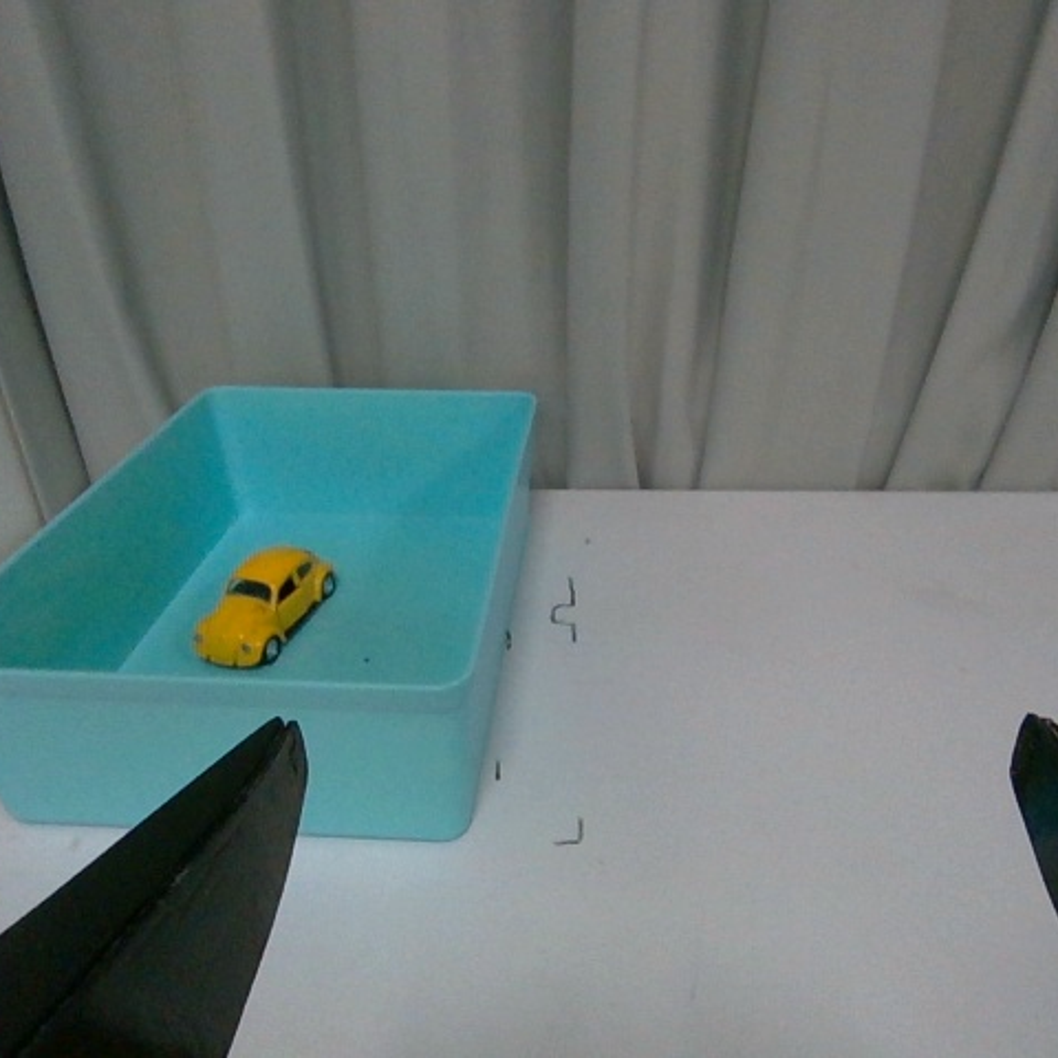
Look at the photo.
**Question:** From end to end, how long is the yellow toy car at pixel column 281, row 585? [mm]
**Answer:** roughly 84 mm

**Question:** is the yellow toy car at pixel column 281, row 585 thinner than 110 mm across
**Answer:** yes

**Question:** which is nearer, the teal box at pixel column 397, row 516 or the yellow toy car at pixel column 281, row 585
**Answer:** the yellow toy car

